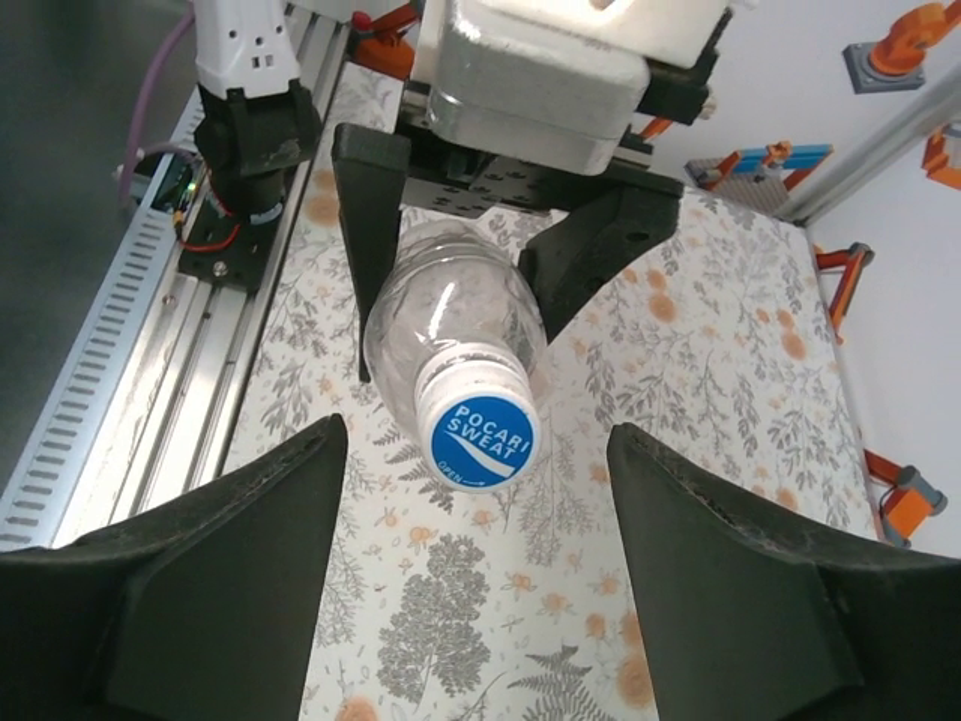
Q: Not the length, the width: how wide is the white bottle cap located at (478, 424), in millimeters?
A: Close to 27mm.
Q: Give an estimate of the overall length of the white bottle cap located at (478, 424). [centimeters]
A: I'd put the white bottle cap located at (478, 424) at 3.8cm.
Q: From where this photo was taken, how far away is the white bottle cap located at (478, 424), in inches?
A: The depth is 5.4in.
